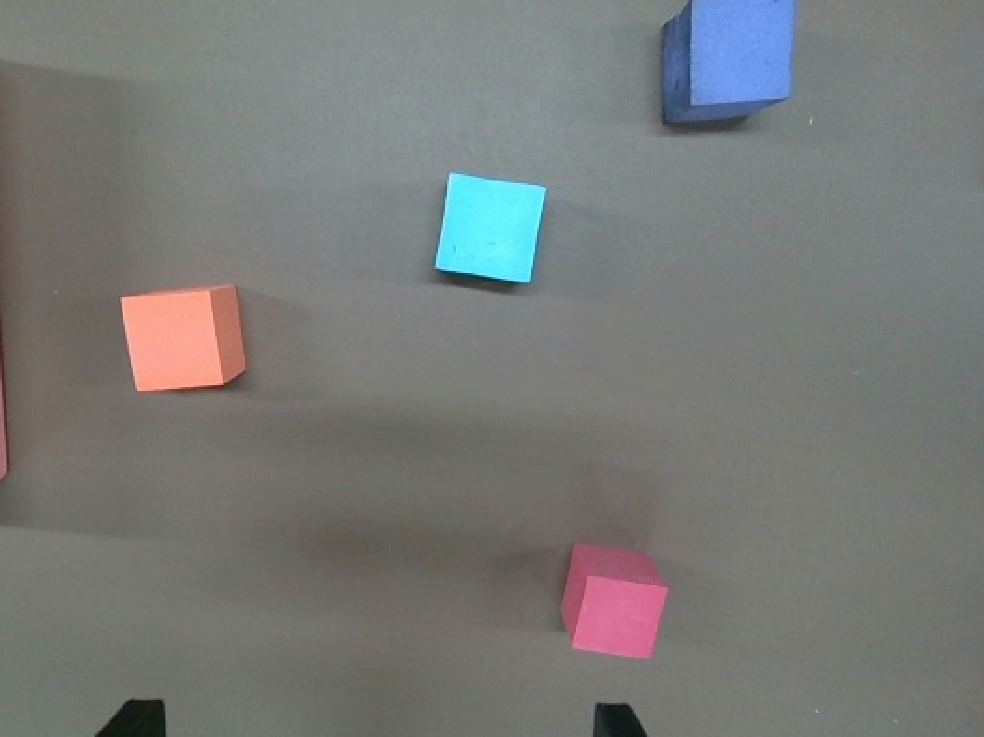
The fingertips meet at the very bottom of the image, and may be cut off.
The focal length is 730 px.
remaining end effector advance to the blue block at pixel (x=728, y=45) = 281 mm
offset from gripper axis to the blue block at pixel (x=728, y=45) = Right: 185 mm; up: 272 mm
